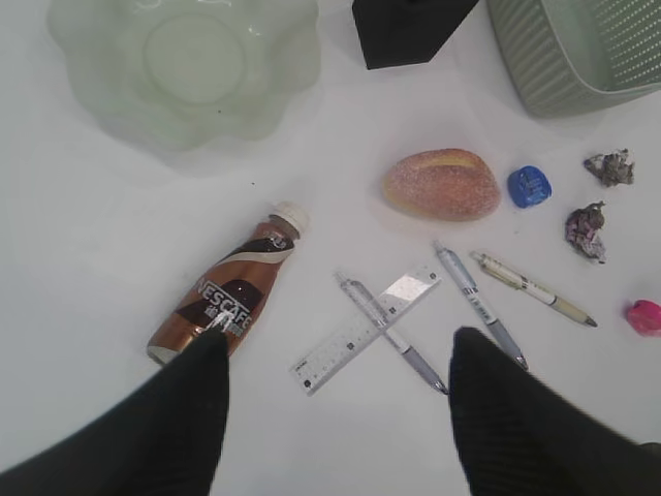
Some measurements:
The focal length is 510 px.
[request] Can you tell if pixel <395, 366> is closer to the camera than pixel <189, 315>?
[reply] No.
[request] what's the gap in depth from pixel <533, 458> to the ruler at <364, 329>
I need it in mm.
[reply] Approximately 382mm.
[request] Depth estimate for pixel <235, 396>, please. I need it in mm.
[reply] Approximately 429mm.
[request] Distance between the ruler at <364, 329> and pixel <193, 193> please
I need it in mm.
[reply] Approximately 194mm.
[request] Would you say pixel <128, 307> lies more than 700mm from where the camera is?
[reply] No.
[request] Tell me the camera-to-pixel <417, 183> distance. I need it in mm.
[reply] Approximately 448mm.
